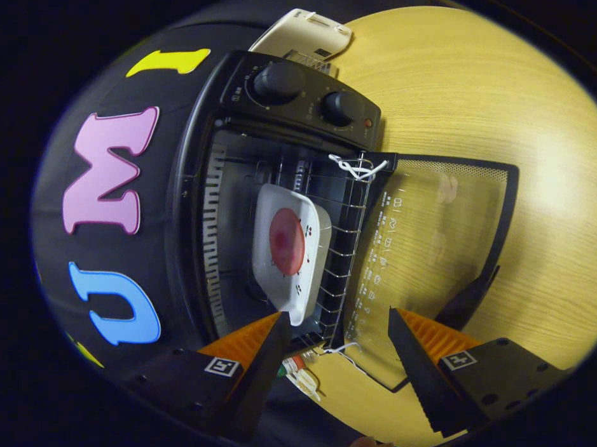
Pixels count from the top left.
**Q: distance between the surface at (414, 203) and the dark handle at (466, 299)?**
around 10.1 centimeters

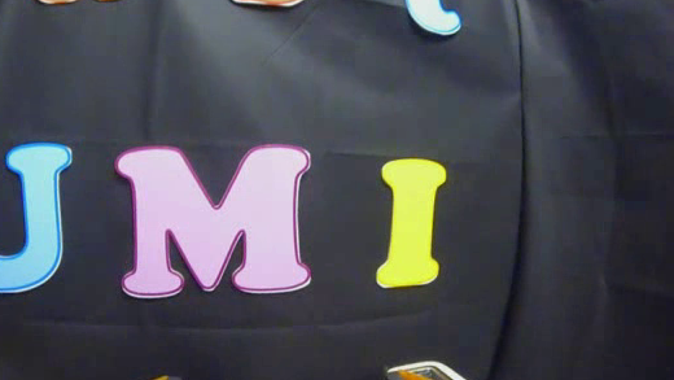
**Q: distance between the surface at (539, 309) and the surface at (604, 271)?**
around 18.4 centimeters

